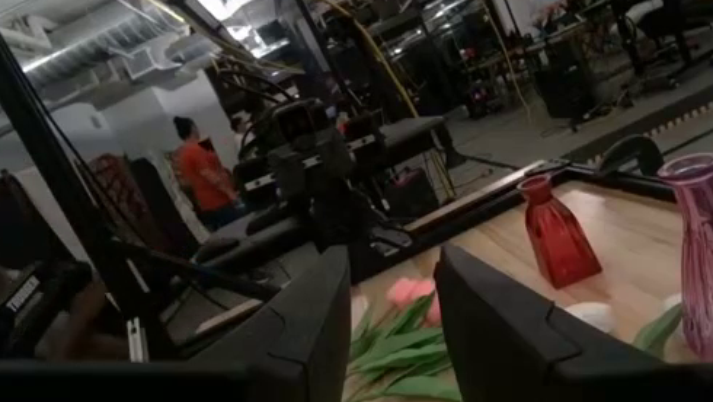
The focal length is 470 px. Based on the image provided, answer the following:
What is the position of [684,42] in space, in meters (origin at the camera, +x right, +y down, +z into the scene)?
(2.704, -1.303, 3.843)

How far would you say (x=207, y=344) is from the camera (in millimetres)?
755

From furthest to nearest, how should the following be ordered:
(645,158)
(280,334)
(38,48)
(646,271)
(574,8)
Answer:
(574,8), (38,48), (645,158), (646,271), (280,334)

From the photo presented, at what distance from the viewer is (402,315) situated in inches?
22.00

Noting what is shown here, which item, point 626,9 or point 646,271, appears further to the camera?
point 626,9

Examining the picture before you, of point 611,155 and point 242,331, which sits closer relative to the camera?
point 242,331

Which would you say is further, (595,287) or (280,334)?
(595,287)

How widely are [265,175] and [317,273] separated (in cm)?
50.4

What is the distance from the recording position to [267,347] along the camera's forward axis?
0.205ft

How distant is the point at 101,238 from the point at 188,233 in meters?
3.780

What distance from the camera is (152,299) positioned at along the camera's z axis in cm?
74.4

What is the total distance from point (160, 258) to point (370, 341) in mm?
382

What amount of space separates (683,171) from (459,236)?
0.491m

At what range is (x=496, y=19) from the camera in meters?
4.743

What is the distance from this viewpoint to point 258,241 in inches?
44.96

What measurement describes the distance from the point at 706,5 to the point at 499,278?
193.38 inches

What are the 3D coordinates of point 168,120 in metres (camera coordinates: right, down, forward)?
(-1.929, -0.826, 4.780)

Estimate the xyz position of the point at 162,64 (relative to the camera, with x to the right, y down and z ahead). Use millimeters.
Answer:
(-1963, -1373, 4693)

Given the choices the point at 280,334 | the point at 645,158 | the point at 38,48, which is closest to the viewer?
the point at 280,334

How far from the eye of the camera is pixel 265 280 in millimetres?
1107

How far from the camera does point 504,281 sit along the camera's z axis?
0.085 meters

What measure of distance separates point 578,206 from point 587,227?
8.1cm

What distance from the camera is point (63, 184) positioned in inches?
26.37
